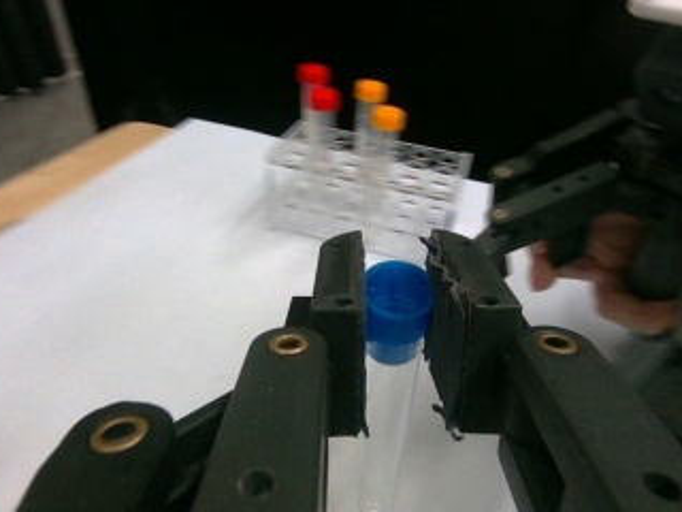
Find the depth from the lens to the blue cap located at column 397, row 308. 93 millimetres
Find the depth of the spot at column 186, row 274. 364 millimetres
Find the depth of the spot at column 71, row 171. 510 millimetres
